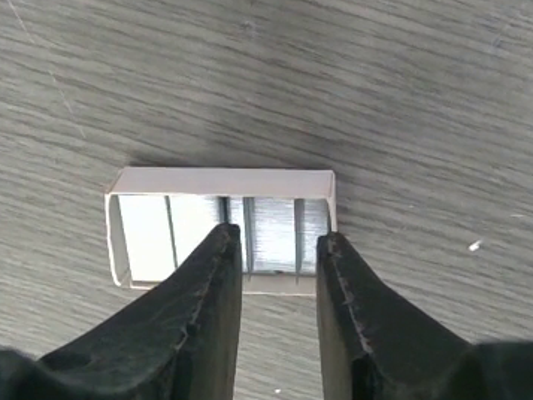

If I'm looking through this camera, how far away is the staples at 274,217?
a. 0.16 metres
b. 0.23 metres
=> a.
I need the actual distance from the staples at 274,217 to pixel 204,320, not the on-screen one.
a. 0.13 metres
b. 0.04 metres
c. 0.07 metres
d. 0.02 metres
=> c.
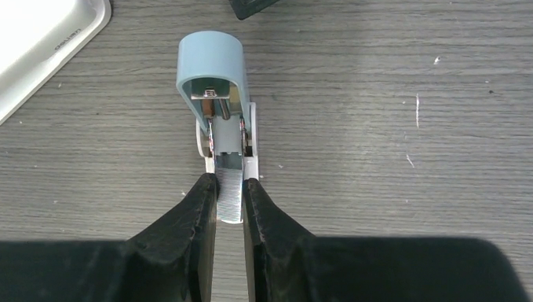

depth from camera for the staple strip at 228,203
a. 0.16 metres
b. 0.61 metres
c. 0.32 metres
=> a.
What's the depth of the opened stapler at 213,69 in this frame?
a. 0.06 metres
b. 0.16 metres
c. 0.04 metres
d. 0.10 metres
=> d.
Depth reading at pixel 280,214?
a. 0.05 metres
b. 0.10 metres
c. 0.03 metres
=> b.
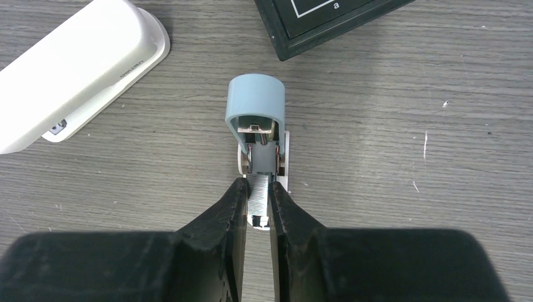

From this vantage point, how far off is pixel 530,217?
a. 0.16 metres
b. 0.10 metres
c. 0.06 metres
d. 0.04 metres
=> a.
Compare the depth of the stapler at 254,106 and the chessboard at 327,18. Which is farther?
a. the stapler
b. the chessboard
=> b.
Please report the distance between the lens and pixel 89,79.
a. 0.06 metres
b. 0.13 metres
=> b.
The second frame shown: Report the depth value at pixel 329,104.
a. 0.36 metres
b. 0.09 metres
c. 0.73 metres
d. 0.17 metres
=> d.
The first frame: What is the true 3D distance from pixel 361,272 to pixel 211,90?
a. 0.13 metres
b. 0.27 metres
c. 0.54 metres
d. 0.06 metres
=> d.
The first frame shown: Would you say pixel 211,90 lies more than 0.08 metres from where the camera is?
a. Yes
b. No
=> a.
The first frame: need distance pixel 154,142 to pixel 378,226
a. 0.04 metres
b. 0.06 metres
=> b.
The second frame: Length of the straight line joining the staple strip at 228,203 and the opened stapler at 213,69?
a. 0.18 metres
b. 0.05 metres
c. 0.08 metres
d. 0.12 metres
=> c.
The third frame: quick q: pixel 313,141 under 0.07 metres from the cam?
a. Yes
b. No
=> b.
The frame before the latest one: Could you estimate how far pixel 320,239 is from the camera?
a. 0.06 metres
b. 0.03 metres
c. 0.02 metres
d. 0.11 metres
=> b.
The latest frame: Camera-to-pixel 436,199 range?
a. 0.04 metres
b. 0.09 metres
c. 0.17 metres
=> c.
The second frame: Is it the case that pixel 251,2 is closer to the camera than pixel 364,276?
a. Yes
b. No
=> b.
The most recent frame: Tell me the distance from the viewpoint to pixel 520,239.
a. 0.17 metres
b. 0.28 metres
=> a.
